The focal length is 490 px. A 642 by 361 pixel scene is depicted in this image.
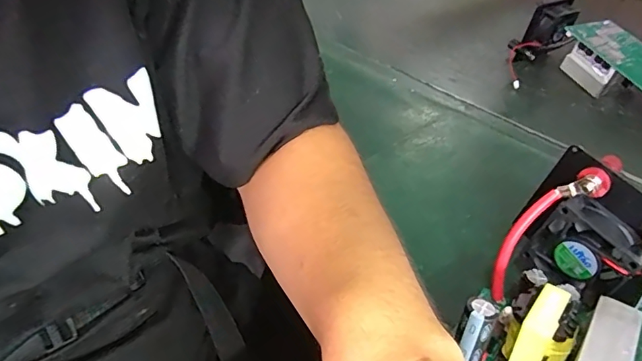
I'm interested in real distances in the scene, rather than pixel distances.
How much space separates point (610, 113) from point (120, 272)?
0.587 metres

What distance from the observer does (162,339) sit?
14.51 inches

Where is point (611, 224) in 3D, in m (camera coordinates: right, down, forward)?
(0.187, 0.029, 0.296)

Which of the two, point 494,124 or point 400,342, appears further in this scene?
point 494,124

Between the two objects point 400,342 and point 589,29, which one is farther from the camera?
point 589,29

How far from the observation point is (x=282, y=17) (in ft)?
0.955

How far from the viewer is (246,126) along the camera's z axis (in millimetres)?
293

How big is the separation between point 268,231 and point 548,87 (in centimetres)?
51.2

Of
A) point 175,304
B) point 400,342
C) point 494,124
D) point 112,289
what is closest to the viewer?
point 400,342

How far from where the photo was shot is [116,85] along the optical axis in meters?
0.240

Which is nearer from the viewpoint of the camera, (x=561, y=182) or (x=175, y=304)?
(x=561, y=182)

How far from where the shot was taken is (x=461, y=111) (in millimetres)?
548

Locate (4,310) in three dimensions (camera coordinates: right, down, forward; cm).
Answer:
(-17.3, 7.1, 28.9)

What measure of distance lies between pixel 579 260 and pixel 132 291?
0.309 meters

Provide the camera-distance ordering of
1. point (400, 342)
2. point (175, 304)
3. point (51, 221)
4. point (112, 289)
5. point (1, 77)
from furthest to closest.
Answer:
point (175, 304) > point (112, 289) > point (51, 221) > point (1, 77) > point (400, 342)

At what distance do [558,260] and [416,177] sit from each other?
0.158 meters

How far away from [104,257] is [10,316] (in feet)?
0.194

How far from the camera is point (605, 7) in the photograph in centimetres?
110.9

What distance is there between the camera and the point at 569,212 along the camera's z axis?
0.974 feet

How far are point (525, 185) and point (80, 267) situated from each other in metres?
0.367

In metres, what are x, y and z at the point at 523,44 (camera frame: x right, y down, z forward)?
(0.299, -0.199, 0.689)

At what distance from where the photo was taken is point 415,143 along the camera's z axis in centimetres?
49.2

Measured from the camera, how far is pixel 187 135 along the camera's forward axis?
0.999 feet
